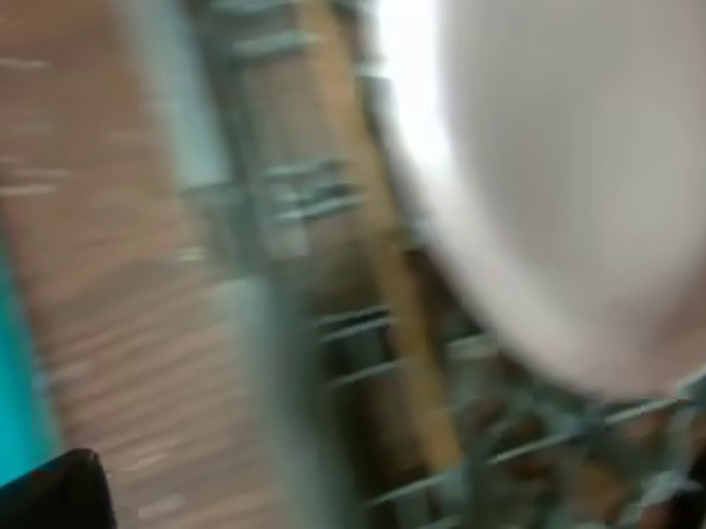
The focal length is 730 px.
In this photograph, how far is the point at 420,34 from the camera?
24.6cm

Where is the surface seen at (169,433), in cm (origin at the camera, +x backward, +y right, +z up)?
(-33.4, -7.8, -7.3)

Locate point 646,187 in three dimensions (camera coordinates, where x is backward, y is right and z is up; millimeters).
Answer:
(-183, 78, 20)

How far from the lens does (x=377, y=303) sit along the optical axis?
1.038 feet

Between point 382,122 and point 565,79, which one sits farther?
point 382,122

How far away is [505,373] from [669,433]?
8.1cm

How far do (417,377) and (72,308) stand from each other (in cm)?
15.2

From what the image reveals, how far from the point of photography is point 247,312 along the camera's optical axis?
0.757 feet

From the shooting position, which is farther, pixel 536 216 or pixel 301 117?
pixel 301 117

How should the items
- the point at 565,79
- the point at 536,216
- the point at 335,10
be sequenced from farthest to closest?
the point at 335,10, the point at 536,216, the point at 565,79

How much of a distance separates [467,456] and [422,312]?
6.6cm

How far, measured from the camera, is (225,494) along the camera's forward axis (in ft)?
1.097

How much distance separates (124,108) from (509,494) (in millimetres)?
239

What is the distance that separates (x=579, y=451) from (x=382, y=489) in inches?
3.49

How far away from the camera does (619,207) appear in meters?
0.194

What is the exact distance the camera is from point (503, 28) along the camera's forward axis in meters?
0.220

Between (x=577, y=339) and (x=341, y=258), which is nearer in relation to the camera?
(x=577, y=339)

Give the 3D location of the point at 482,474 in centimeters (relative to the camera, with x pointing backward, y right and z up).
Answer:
(-31.9, 5.8, -9.2)

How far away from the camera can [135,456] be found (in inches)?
13.21

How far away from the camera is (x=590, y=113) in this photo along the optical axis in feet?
0.643

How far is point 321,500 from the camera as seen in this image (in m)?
0.324

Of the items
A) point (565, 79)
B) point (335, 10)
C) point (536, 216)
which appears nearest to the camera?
point (565, 79)

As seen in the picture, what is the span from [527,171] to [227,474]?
0.641ft
